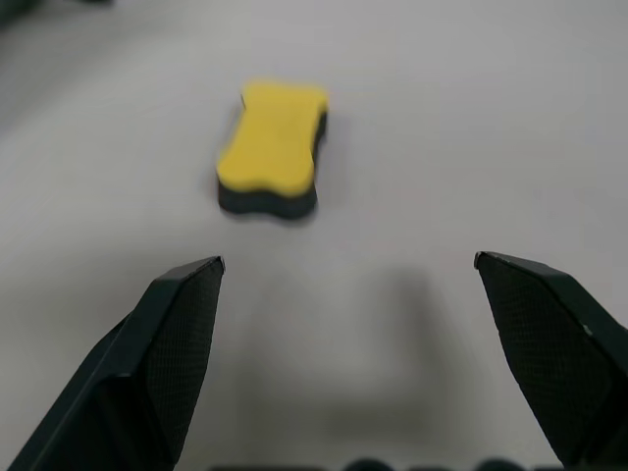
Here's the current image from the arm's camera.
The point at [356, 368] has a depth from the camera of 4.5 inches.
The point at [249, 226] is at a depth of 5.7 inches.
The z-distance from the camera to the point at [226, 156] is 5.6 inches.
